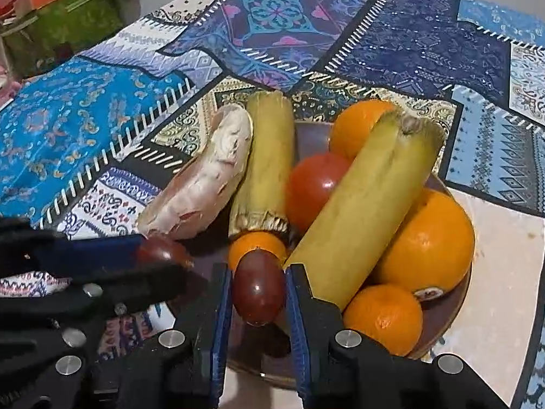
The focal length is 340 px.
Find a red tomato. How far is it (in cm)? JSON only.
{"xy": [314, 178], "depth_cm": 16.8}
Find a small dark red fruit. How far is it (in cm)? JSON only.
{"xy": [260, 281], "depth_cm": 11.3}
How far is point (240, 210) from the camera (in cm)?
17.8
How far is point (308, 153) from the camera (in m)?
0.239
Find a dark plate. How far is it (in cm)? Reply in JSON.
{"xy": [257, 350], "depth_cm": 14.4}
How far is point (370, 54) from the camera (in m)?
0.349
